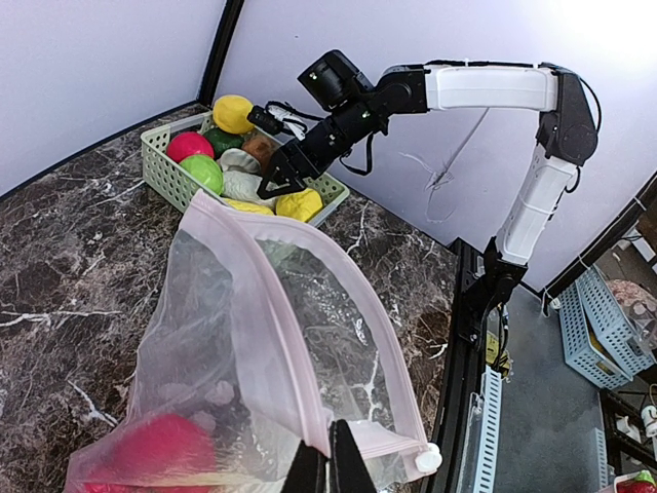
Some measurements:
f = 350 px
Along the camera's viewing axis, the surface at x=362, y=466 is 7 cm out.
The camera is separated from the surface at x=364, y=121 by 45 cm.
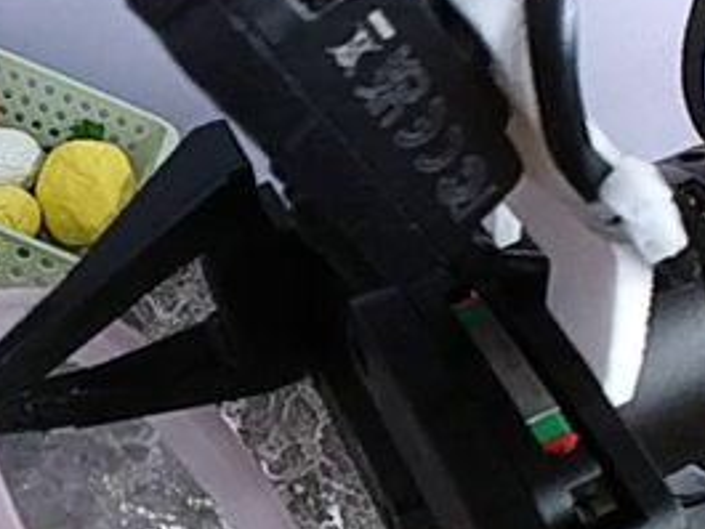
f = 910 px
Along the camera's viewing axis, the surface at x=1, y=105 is 65 cm out.
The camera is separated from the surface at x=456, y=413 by 13 cm.
